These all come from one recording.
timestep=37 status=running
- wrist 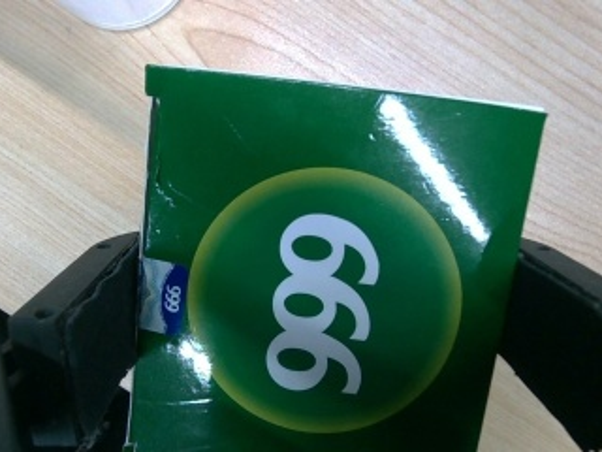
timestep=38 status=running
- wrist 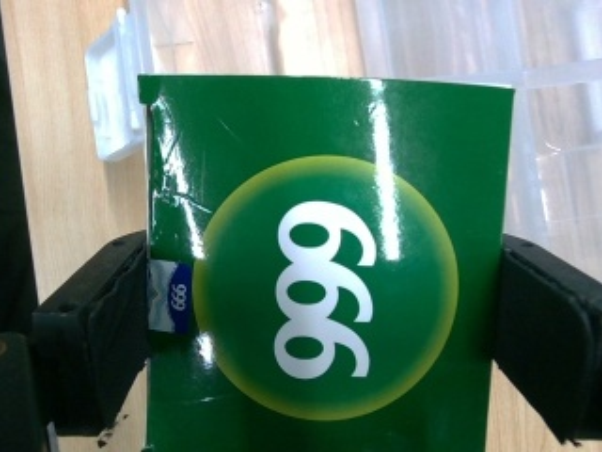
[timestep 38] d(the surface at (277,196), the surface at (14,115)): 13 inches
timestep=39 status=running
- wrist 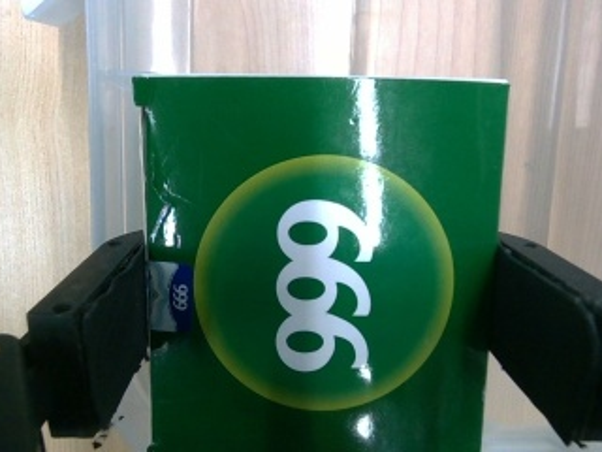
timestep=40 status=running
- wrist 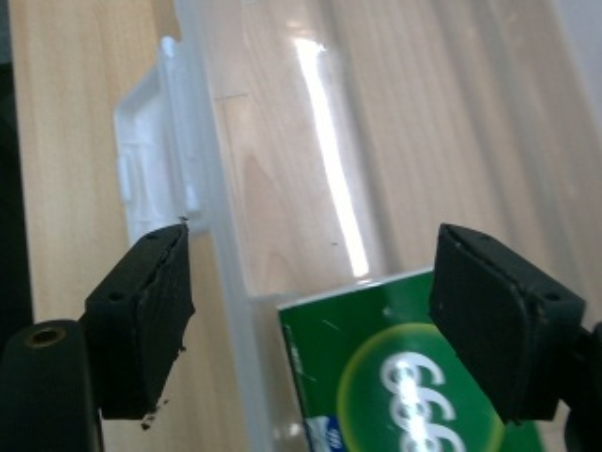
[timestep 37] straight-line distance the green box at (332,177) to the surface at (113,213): 4 inches
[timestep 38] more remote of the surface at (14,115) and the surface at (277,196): the surface at (14,115)
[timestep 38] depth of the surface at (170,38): 12 inches
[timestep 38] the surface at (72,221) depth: 11 inches
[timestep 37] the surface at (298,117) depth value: 3 inches
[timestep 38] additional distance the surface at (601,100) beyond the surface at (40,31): 2 inches
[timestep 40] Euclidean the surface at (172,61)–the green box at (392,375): 5 inches
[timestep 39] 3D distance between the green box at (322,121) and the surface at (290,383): 2 inches
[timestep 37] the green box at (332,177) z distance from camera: 3 inches
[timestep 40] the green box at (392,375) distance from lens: 5 inches
